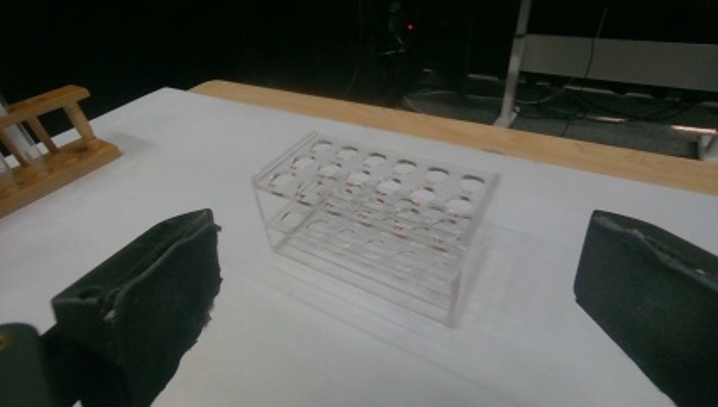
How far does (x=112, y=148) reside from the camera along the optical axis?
0.44m

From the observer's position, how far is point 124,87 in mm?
1212

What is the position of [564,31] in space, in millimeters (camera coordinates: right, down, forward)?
(907, -752, 1605)

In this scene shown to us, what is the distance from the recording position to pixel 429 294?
25.9 centimetres

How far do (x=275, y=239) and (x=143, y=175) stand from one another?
20.9 centimetres

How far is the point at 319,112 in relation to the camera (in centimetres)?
55.2

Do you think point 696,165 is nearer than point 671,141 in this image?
Yes

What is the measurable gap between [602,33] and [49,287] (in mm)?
1966

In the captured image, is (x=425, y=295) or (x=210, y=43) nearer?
(x=425, y=295)

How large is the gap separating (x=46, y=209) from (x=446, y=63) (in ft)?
5.82

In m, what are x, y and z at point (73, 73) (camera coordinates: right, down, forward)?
(-0.832, -0.376, 1.067)

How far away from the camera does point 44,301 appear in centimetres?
28.1

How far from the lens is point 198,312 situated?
0.08m

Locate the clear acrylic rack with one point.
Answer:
[381, 221]

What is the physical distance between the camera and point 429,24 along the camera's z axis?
1.97 m

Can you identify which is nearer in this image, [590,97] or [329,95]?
[329,95]

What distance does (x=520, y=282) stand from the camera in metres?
0.26

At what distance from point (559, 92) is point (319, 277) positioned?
2.02 metres
